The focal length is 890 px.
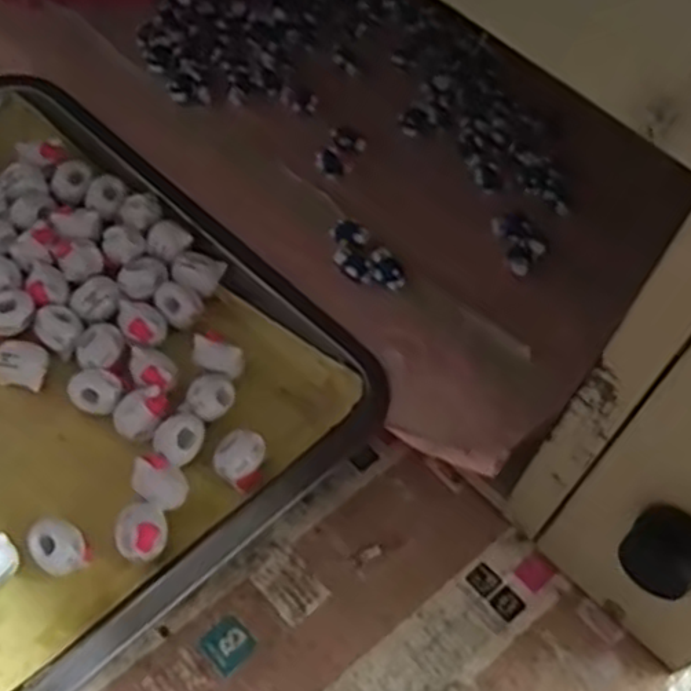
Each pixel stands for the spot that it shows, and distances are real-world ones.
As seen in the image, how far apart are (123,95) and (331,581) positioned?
0.320 meters

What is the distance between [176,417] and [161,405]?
0.011 metres

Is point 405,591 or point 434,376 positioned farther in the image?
point 434,376

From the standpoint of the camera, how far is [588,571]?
0.386m

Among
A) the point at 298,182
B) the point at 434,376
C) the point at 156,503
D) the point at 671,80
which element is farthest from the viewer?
the point at 298,182

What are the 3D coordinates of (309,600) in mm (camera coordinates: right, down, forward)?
(-16, 112, 379)

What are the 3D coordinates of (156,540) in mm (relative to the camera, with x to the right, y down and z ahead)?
(-80, 83, 365)

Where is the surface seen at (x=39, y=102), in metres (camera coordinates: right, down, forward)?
(-0.180, -0.140, 0.527)

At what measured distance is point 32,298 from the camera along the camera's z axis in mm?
436

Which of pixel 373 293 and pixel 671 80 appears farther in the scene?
pixel 373 293

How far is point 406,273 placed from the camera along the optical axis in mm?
470

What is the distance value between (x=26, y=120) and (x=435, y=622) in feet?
1.177

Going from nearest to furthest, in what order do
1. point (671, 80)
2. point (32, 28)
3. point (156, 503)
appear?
point (671, 80) → point (156, 503) → point (32, 28)

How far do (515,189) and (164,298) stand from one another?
8.25 inches

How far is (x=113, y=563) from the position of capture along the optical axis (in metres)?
0.372

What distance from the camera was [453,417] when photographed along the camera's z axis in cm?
42.5

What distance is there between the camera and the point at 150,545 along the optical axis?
0.365 m

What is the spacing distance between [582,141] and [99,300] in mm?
290

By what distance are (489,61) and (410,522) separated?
0.302 metres

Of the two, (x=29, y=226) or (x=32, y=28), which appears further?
(x=32, y=28)

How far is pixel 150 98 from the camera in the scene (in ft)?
1.759

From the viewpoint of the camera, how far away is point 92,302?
440 millimetres

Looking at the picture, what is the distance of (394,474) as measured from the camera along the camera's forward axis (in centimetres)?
41.9
